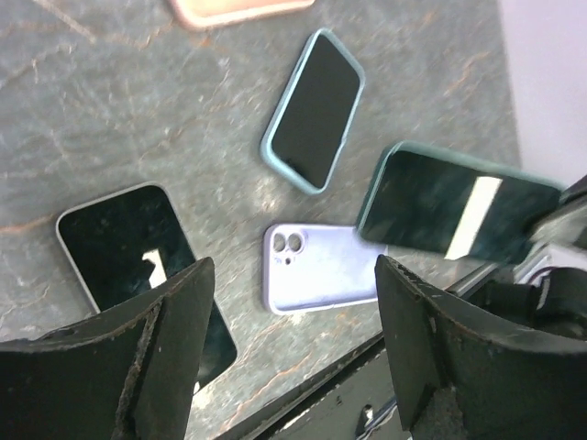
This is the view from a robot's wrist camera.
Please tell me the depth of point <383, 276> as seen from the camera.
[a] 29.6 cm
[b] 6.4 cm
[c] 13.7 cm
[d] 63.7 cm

c

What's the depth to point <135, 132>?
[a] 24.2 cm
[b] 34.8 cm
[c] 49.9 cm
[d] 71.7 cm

a

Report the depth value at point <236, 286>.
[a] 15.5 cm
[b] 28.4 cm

b

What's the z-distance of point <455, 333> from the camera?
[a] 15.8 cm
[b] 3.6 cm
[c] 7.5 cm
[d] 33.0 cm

c

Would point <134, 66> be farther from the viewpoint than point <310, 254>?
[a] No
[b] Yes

a

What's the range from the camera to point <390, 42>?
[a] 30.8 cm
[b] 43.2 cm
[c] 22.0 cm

b

